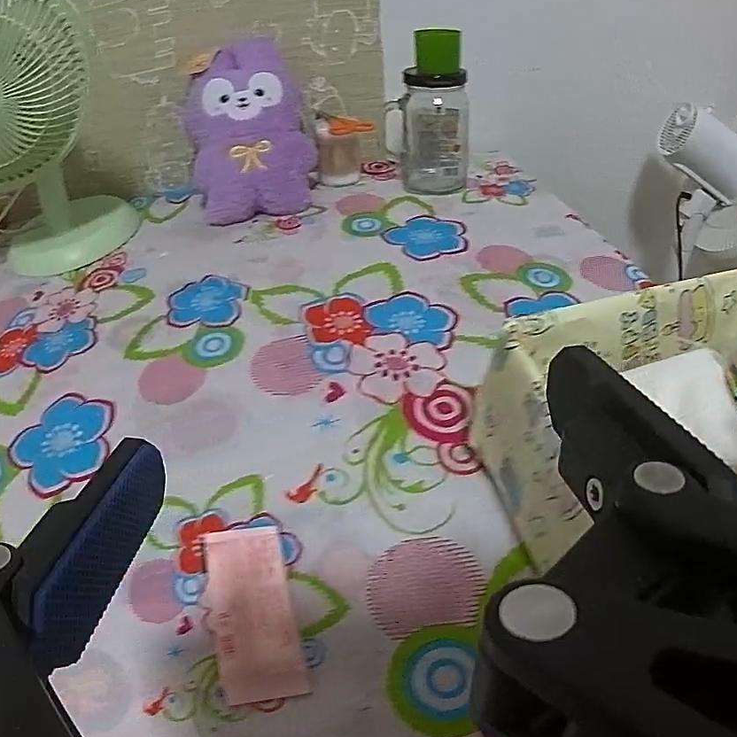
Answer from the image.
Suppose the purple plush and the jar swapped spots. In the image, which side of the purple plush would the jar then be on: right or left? left
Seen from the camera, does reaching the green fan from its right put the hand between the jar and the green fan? yes
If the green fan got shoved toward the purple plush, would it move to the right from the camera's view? yes
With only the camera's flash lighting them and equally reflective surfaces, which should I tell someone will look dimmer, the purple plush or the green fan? the purple plush
